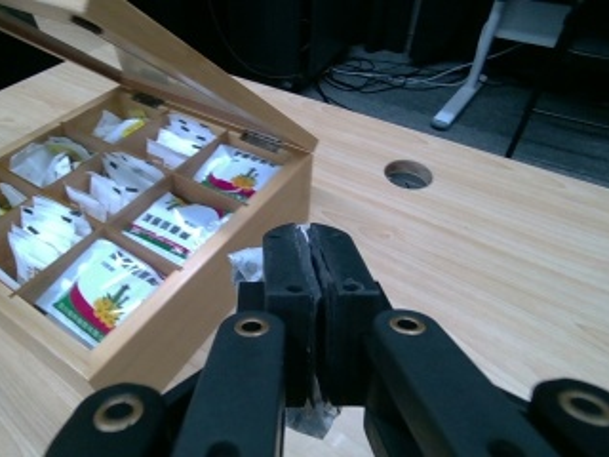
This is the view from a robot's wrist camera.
> Which is the far one, the point at (25, 191) or the point at (42, 84)?
the point at (42, 84)
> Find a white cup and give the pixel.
white cup not visible
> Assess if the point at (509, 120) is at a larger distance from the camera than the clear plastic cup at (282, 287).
can't see any clear plastic cup
